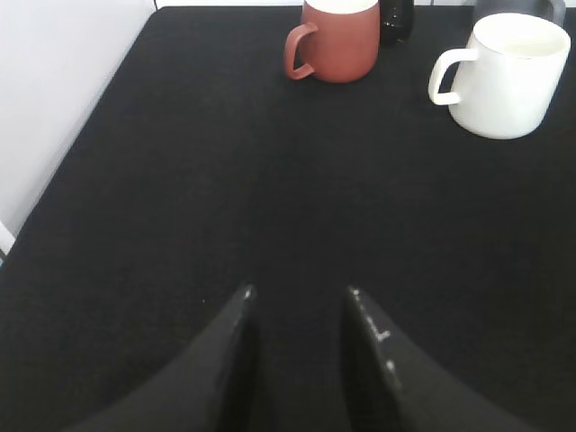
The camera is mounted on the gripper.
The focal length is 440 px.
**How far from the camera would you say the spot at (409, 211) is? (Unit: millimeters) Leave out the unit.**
361

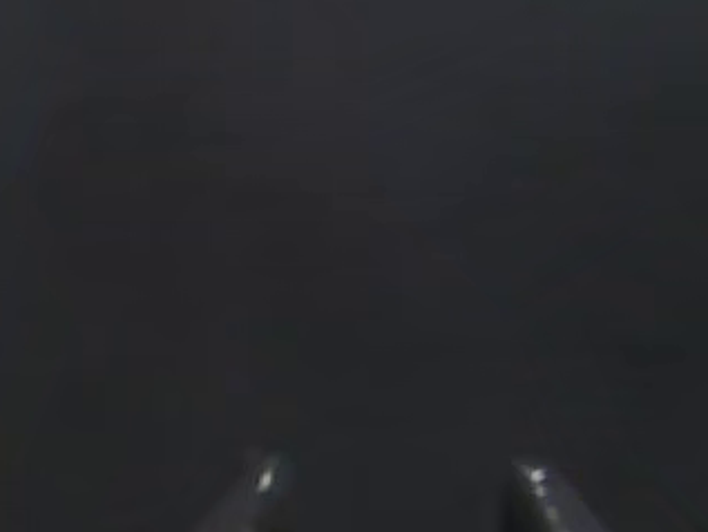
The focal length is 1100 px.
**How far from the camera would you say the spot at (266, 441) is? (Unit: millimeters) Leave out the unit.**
305

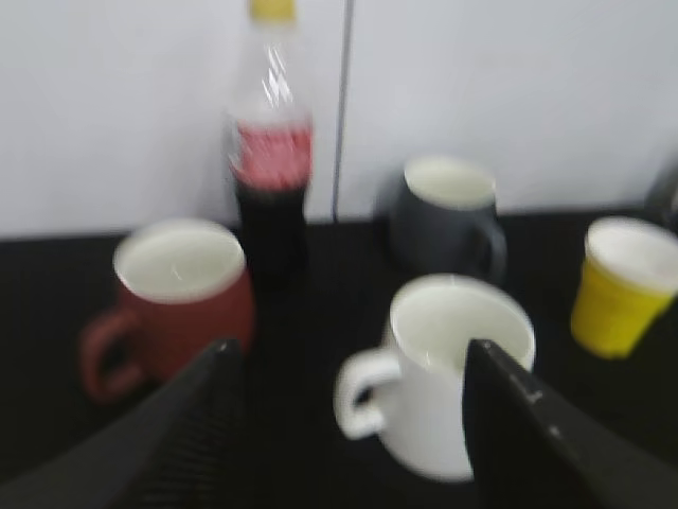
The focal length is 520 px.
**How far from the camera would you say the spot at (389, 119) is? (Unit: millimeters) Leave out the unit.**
478

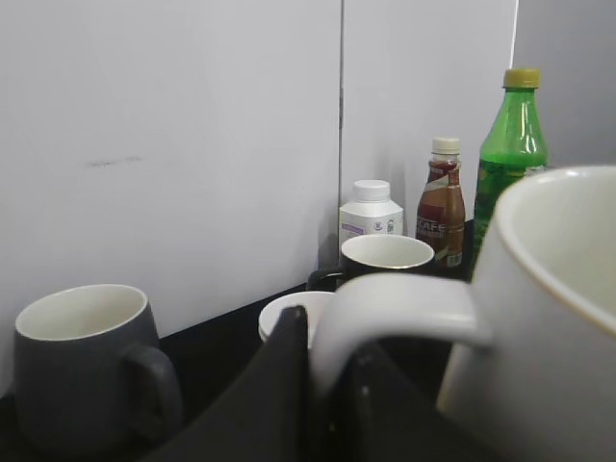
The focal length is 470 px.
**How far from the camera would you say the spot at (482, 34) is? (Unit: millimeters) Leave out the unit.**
719

